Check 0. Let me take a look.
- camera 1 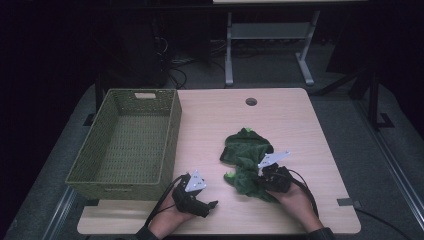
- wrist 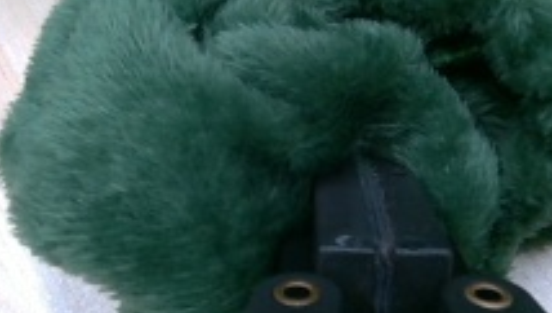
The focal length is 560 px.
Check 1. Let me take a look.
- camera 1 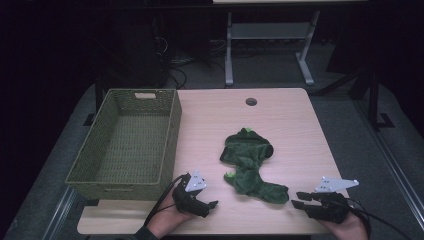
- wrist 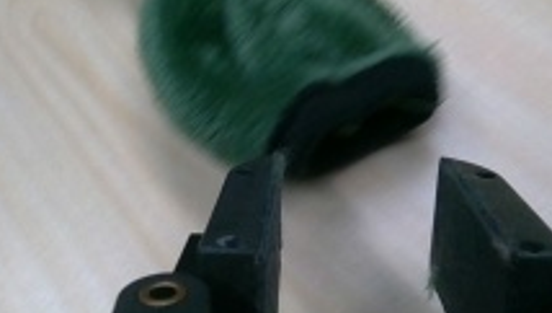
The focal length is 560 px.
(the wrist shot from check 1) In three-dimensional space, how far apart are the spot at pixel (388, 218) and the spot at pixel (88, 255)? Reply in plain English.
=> The straight-line distance between the spot at pixel (388, 218) and the spot at pixel (88, 255) is 7.5 centimetres.
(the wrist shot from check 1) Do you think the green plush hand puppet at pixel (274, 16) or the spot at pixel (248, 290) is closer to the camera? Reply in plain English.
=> Comparing the green plush hand puppet at pixel (274, 16) and the spot at pixel (248, 290), the smaller distance from the camera belongs to the spot at pixel (248, 290).
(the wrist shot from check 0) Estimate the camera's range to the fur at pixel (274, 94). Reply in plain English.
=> The image puts the fur at pixel (274, 94) at a depth of 8.2 centimetres.
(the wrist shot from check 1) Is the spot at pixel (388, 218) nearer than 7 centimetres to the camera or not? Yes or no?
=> no
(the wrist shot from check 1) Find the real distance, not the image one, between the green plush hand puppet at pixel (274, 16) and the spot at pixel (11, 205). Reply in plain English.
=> Straight-line distance, the green plush hand puppet at pixel (274, 16) to the spot at pixel (11, 205): 8.6 centimetres.
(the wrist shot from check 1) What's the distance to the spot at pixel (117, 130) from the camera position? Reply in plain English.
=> The estimated depth of the spot at pixel (117, 130) from the camera is 15.9 centimetres.
